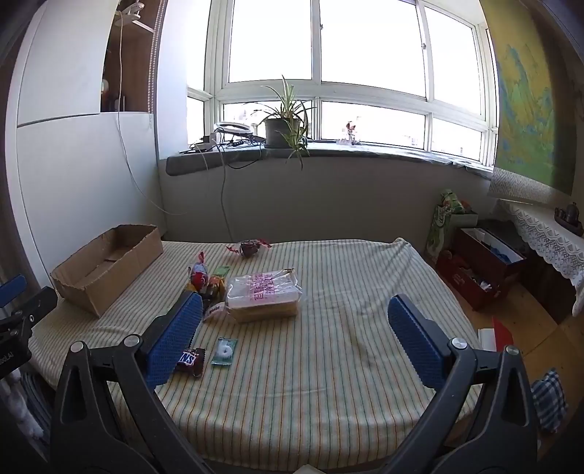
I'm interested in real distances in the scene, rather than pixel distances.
Going straight from pixel (398, 57) to pixel (255, 407) covers 79.1in.
Looking through the camera, pixel (208, 415) is about 6.5in away.
The extra depth of pixel (126, 250) over pixel (357, 363) is 9.2in.
Between pixel (126, 250) and pixel (174, 203), the distance is 16.2in.
